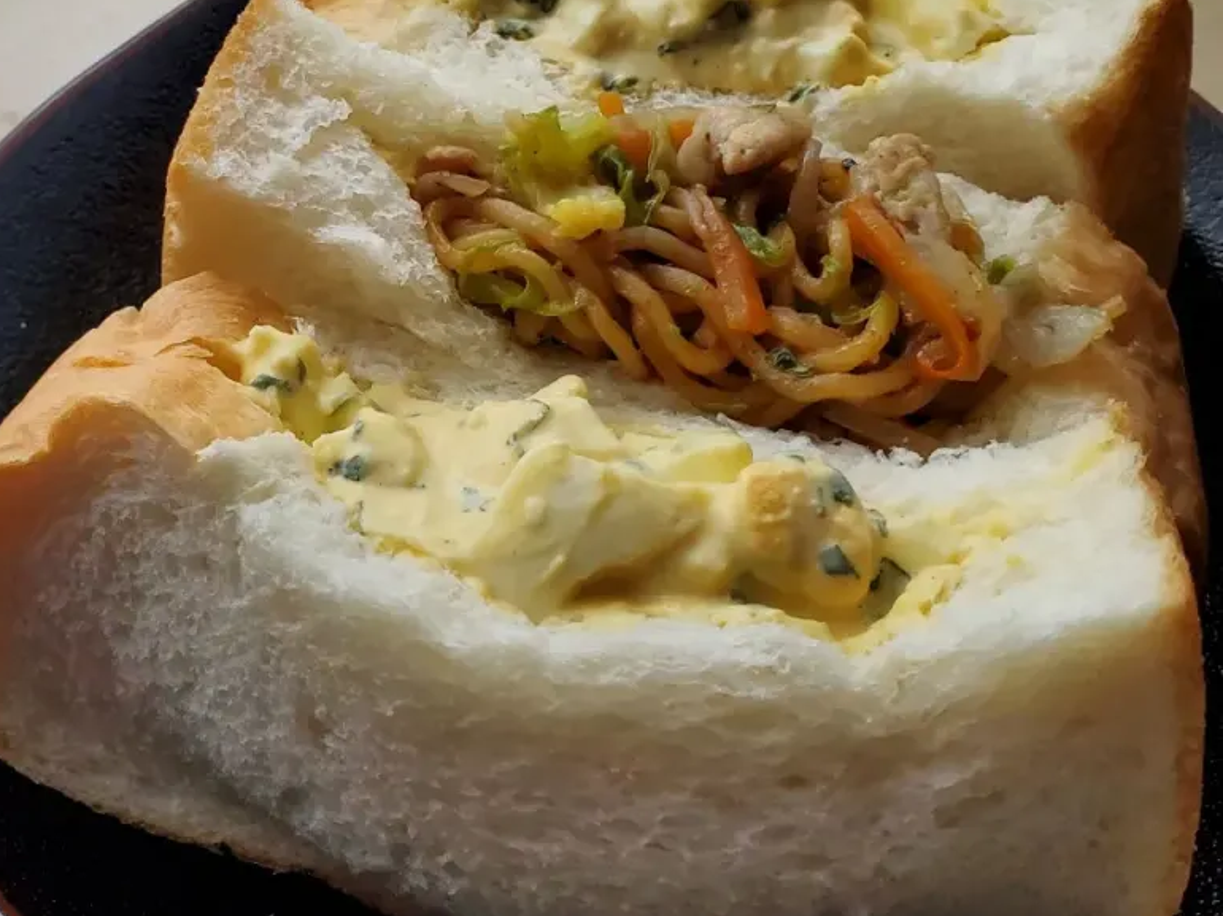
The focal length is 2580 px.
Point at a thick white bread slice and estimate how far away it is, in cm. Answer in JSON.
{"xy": [588, 732], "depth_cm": 23.6}
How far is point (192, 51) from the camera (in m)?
0.32
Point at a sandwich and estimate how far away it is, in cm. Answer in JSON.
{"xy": [607, 537], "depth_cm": 23.6}
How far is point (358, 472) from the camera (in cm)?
24.8
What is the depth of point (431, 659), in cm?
23.7
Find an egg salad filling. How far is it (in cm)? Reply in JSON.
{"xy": [578, 497], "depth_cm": 23.4}
